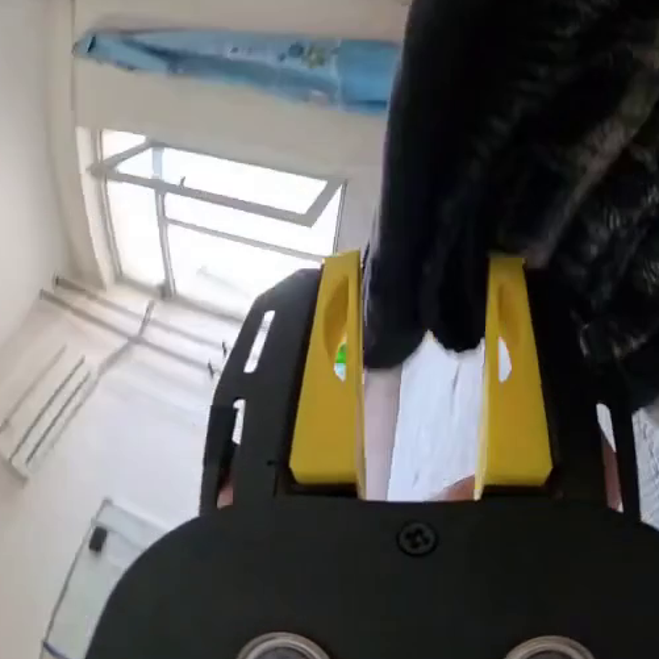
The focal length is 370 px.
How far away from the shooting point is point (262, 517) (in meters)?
0.057

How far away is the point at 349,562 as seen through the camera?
1.98 inches

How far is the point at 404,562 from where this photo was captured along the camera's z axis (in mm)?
48

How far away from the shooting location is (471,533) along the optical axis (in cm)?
4.9

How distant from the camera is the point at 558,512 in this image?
0.047 m
